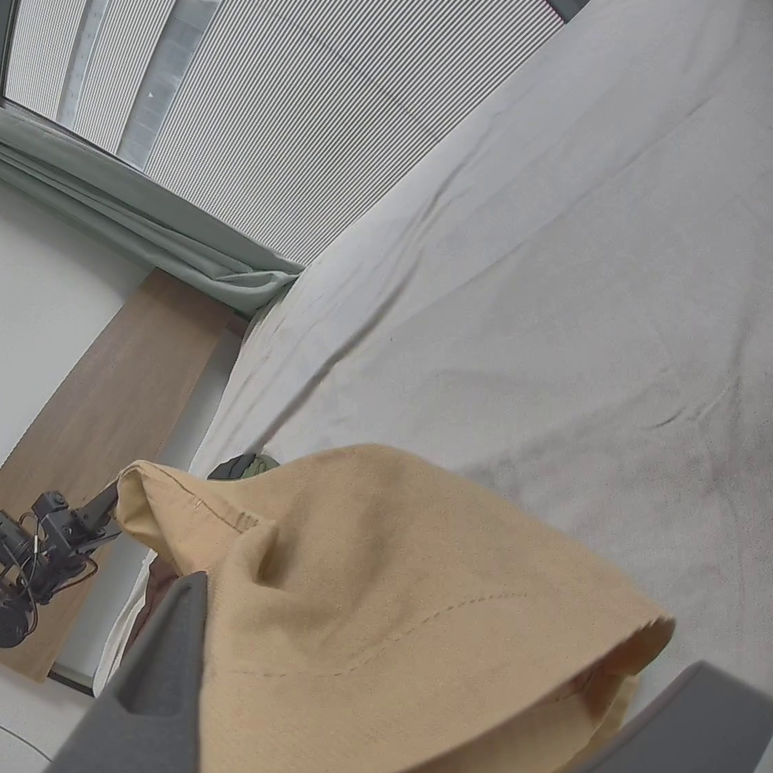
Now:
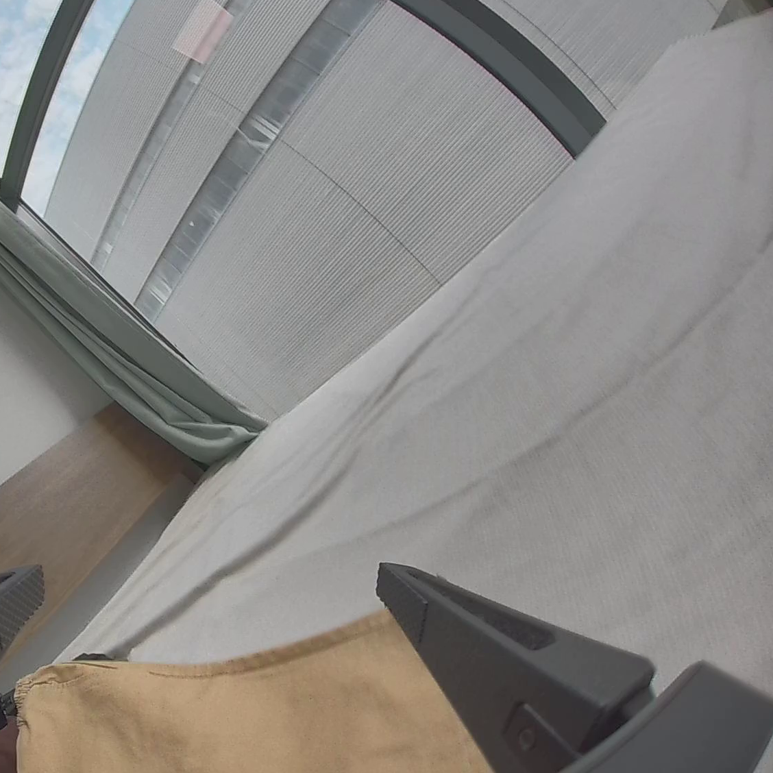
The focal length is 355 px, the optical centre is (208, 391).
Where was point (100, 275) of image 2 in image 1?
[115, 152]
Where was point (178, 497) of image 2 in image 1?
[230, 348]
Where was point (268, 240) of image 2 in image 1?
[288, 94]
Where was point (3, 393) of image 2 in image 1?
[48, 284]
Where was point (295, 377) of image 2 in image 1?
[325, 219]
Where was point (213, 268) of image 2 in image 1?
[236, 126]
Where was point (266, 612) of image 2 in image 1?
[393, 359]
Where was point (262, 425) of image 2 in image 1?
[299, 268]
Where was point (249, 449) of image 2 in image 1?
[295, 288]
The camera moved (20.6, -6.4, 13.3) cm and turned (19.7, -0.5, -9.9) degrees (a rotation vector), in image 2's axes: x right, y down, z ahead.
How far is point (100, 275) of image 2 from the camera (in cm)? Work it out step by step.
In image 1: (115, 152)
Lens distortion: too large to triangulate
Estimated depth: about 134.8 cm
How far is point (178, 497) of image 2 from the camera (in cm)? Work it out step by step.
In image 1: (230, 348)
Lens distortion: small
Without the rotation = (230, 348) rotated by (-19.7, 0.5, 9.9) degrees = (230, 476)
Shift in x = 230 - 178 = 52 px
Pixels from centre = 230 - 208 = 22 px
Depth = (focal length * move right - pixels from centre * move ahead) / shift = (355 * 20.6 - 22 * 13.3) / 52 = (7313 - 292.6) / 52 = 7020.4 / 52 = 135.0 cm
